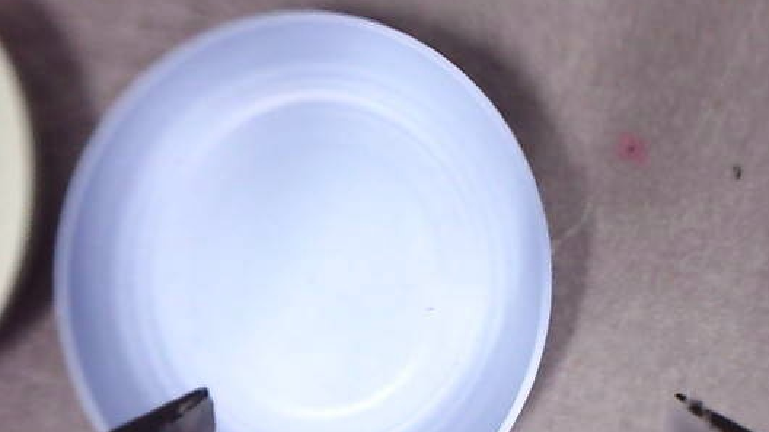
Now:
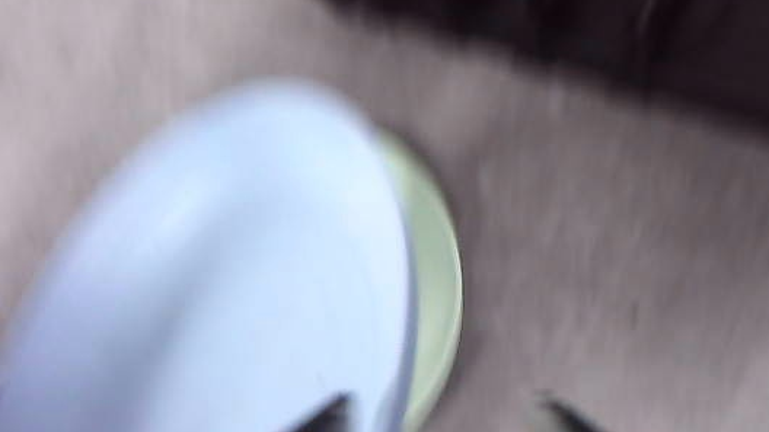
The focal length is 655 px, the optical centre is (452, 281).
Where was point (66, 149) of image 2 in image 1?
out of view
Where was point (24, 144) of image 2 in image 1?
out of view
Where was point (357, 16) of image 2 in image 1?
out of view
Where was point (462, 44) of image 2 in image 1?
out of view
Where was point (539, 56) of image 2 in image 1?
out of view
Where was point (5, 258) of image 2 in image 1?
out of view
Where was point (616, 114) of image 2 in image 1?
out of view
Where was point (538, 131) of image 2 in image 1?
out of view
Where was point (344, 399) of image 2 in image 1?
on the gripper
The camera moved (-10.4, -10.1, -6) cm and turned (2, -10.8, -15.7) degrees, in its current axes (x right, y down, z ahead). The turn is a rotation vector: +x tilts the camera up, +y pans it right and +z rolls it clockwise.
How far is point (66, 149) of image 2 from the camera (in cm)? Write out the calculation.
Same point in image 1: out of view, so can't triangulate
Depth by eye ≈ 53.5 cm
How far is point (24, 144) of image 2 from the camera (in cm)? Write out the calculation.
Same point in image 1: out of view, so can't triangulate
Depth by eye ≈ 55.6 cm
